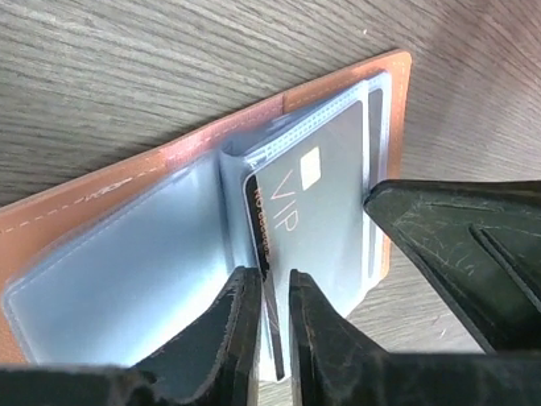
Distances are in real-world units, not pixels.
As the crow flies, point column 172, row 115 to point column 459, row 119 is 158 mm.
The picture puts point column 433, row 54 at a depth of 198 mm.
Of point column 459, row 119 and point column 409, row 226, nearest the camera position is point column 409, row 226.
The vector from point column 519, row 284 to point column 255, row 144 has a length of 99 mm.
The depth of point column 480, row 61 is 227 mm.
